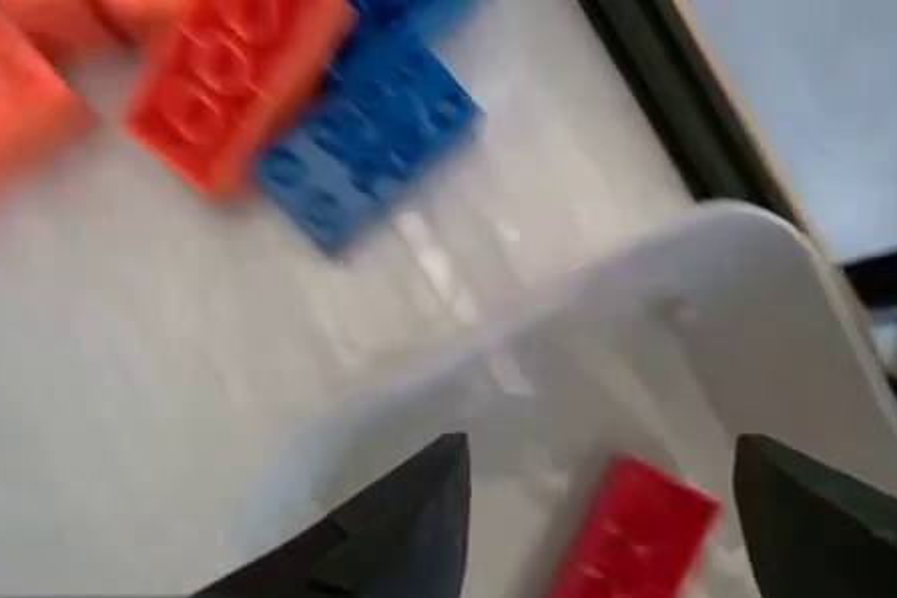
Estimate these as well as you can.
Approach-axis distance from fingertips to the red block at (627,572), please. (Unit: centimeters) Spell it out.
seven centimetres
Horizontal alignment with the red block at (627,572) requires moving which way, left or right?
right
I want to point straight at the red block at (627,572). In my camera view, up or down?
down
